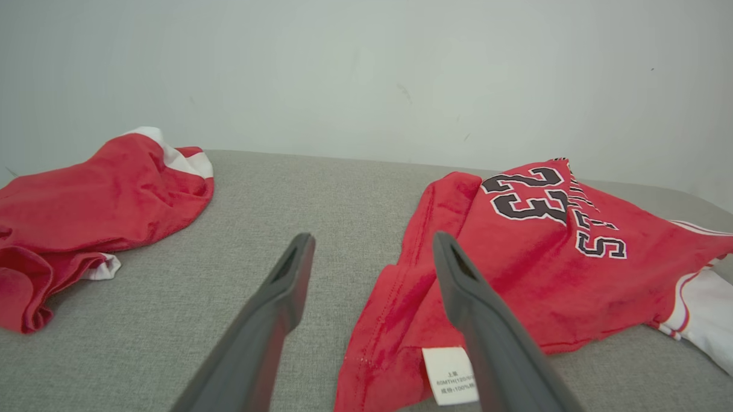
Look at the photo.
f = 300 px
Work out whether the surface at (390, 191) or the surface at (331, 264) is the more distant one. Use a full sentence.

Ranking the surface at (390, 191) and the surface at (331, 264) by depth, the farther comes out as the surface at (390, 191).

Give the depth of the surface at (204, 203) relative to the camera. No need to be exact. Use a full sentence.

Looking through the camera, the surface at (204, 203) is about 0.30 m away.

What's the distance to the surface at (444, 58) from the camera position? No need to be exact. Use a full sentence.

In camera coordinates, the surface at (444, 58) has a depth of 0.58 m.

